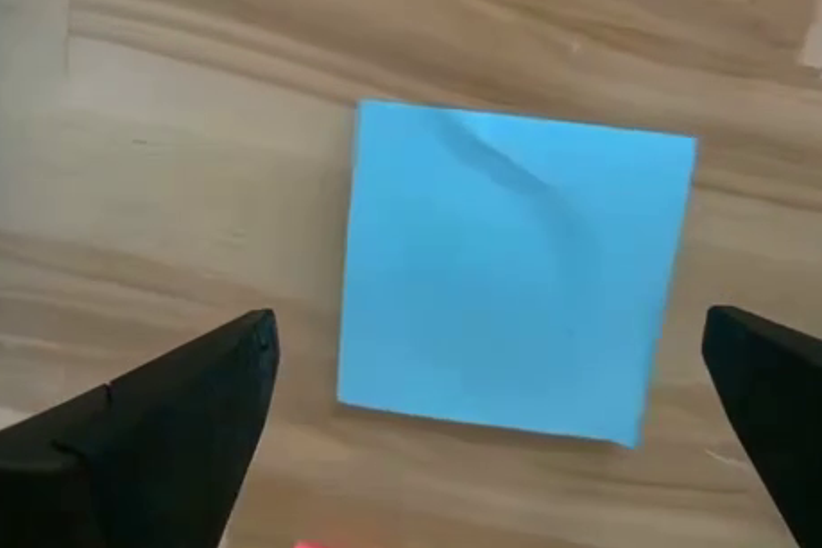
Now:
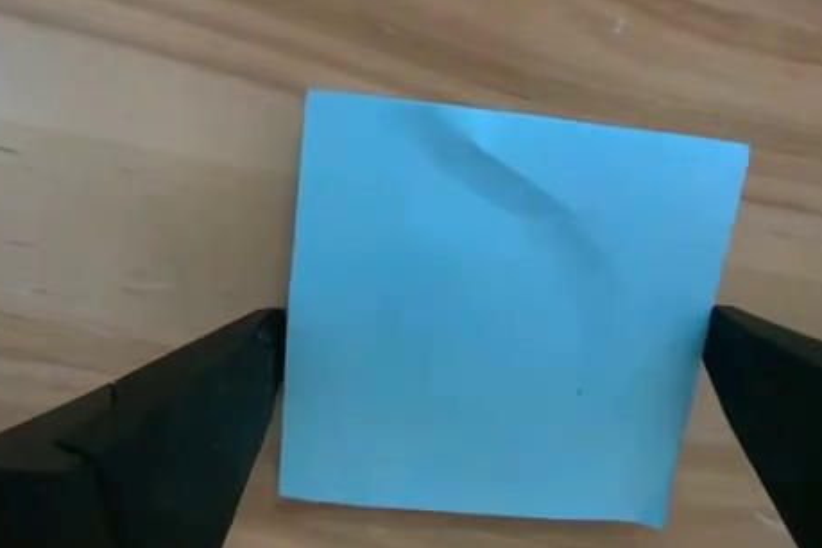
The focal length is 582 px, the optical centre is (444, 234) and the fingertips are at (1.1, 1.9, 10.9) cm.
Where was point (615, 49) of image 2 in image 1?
[575, 67]
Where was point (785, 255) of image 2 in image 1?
[728, 230]
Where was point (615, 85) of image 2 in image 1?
[577, 93]
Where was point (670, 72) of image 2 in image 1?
[620, 84]
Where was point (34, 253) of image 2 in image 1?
[162, 216]
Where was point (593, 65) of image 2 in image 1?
[558, 79]
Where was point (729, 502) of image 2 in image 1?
[688, 435]
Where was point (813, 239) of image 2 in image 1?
[751, 217]
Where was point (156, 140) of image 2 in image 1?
[252, 138]
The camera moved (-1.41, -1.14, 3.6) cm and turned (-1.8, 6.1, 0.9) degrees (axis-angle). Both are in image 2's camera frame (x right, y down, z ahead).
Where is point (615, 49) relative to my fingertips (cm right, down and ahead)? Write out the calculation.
Same point in image 1: (575, 67)
Lens distortion: small
Corrected for the turn = (575, 67) rotated by (1.8, -6.1, -0.9) degrees = (509, 49)
Parallax in x = 509 - 615 = -106 px
Pixels from centre = 509 - 444 = 65 px
Depth = (focal length * move right - pixels from centre * move ahead) / parallax = (582 * (-1.41) - 65 * 3.6) / (-106) = (-820.62 - 234) / (-106) = -1054.62 / (-106) = 9.9 cm
Right of the camera = (x - centre x) * depth / focal length = (615 - 444) * 9.9 / 582 = 2.9 cm
Down from the camera = (y - centre y) * depth / focal length = (49 - 234) * 9.9 / 582 = -3.1 cm
From the fingertips = (right, down, depth) - fingertips = (2.9, -3.1, 9.9) - (1.1, 1.9, 10.9) = (1.8, -5.0, -1.0) cm
If I closed now, would that point be between the fingertips? no
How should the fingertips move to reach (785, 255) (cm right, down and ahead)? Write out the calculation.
Same point in image 1: (728, 230)
Lens distortion: small
Corrected for the turn = (728, 230) rotated by (1.8, -6.1, -0.9) degrees = (655, 208)
Parallax in x = 655 - 785 = -130 px
Pixels from centre = 655 - 444 = 211 px
Depth = (focal length * move right - pixels from centre * move ahead) / parallax = (582 * (-1.41) - 211 * 3.6) / (-130) = (-820.62 - 759.6) / (-130) = -1580.22 / (-130) = 12.2 cm
Right of the camera = (x - centre x) * depth / focal length = (785 - 444) * 12.2 / 582 = 7.1 cm
Down from the camera = (y - centre y) * depth / focal length = (255 - 234) * 12.2 / 582 = 0.4 cm
From the fingertips = (right, down, depth) - fingertips = (7.1, 0.4, 12.2) - (1.1, 1.9, 10.9) = (6.0, -1.5, 1.3) cm
If I closed now, would that point be between the fingertips? no
